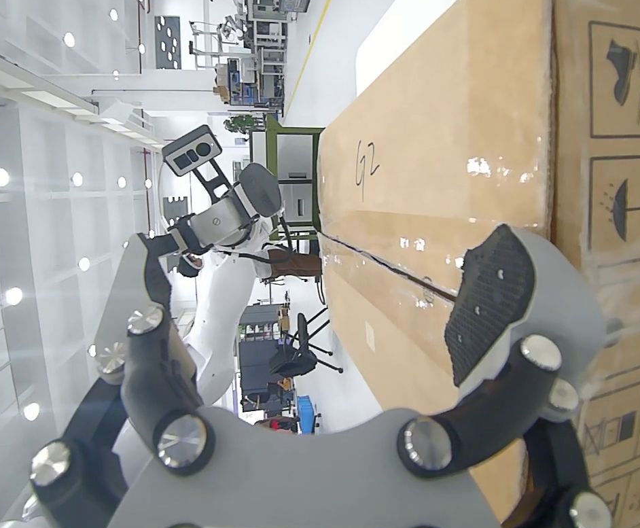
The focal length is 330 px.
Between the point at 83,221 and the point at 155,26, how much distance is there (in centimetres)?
363.1

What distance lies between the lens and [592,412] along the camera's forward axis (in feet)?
0.35

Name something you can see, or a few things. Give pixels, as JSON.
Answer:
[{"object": "clear shiny tape", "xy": [478, 165]}]

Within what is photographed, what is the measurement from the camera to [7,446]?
12.385 feet

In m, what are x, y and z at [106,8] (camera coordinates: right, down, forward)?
(-3.394, -3.976, 4.397)

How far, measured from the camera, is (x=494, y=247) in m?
0.09

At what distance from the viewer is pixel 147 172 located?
20.170 feet

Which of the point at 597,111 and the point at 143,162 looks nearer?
the point at 597,111

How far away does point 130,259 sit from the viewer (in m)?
0.11

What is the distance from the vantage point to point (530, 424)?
66mm

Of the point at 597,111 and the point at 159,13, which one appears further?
the point at 159,13

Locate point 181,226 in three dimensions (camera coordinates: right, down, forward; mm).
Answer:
(-159, -41, 362)

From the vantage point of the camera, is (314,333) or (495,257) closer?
(495,257)

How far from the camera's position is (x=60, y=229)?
4.46 metres

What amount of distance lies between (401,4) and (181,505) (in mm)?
608

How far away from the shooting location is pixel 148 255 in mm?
106

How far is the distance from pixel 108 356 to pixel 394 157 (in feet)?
0.50

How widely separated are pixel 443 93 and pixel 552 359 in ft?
0.33
